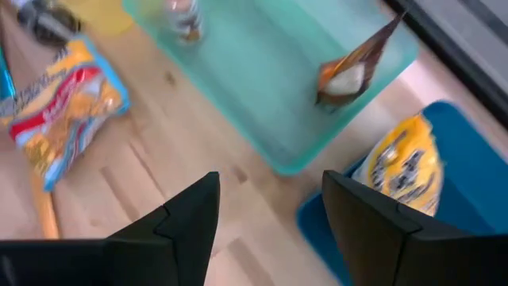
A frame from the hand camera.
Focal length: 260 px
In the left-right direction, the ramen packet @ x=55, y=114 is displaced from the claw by 0.207 metres to the left.
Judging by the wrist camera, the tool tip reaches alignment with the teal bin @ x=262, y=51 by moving up.
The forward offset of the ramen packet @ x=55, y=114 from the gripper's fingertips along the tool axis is 0.153 metres.
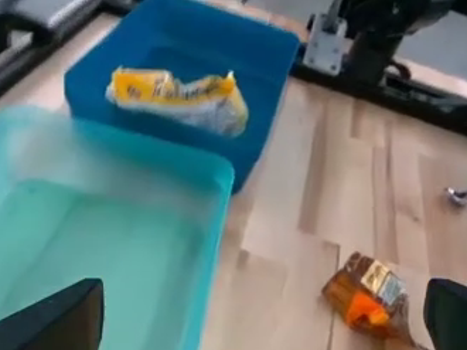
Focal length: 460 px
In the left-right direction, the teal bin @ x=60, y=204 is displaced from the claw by 0.149 metres to the left.
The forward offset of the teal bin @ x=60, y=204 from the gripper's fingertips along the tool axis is 0.264 metres.
